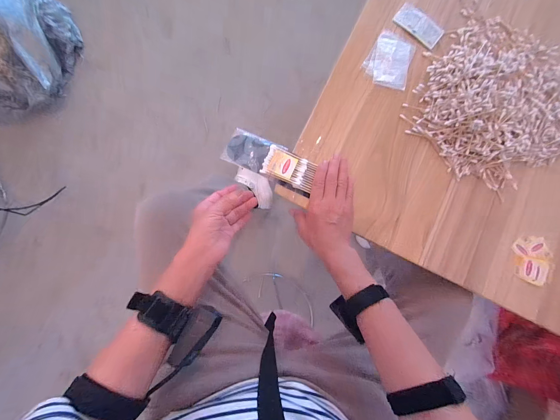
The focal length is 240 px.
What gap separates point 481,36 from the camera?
1.533 feet

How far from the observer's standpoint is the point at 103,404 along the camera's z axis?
234mm

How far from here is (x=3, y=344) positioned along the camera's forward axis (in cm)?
79.2

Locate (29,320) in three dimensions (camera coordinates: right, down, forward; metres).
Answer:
(-0.865, 0.382, 0.811)

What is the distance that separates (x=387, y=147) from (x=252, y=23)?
3.040 ft

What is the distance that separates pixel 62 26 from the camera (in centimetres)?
84.0

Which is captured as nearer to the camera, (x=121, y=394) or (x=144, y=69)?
(x=121, y=394)

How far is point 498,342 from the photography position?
898 mm

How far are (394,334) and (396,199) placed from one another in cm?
24.0

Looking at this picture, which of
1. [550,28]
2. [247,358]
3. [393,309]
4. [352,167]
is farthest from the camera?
[550,28]

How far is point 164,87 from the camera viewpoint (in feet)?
2.956

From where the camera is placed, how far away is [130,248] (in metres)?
0.855

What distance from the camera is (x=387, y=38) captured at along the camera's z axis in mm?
462

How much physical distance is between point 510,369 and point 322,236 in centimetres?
109.0

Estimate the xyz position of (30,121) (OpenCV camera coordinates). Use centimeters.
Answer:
(-91.9, -32.7, 86.5)

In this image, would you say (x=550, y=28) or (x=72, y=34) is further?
(x=72, y=34)

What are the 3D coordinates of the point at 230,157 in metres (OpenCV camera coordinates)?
(-0.088, -0.093, 0.417)

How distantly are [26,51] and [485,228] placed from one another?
1.364 metres

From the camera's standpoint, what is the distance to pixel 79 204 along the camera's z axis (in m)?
0.846

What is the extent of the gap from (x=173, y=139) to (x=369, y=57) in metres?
0.736

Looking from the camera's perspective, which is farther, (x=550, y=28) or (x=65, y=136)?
(x=65, y=136)

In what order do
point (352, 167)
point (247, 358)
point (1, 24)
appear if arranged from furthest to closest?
point (1, 24) → point (352, 167) → point (247, 358)

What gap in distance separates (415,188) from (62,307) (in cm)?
114.9
